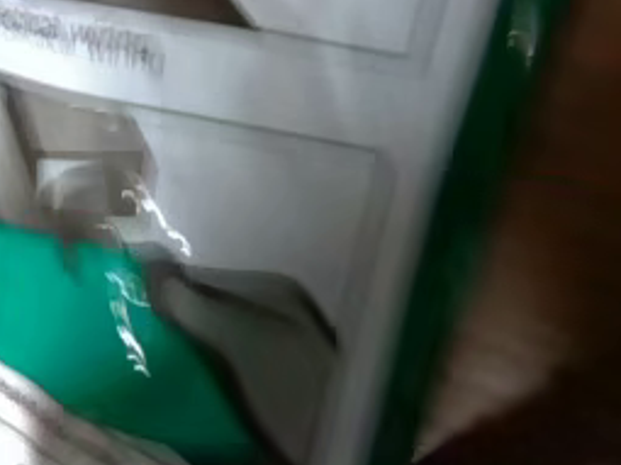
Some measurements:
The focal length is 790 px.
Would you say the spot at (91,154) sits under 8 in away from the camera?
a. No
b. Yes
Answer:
b.
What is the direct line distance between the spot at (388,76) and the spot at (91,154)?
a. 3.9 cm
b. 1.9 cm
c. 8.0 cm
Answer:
a.
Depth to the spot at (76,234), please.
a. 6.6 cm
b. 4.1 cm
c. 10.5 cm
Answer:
c.
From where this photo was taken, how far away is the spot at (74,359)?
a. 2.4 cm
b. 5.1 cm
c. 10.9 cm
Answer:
c.
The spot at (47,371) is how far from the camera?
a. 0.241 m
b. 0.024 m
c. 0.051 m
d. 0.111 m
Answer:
d.
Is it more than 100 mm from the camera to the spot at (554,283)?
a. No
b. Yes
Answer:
a.
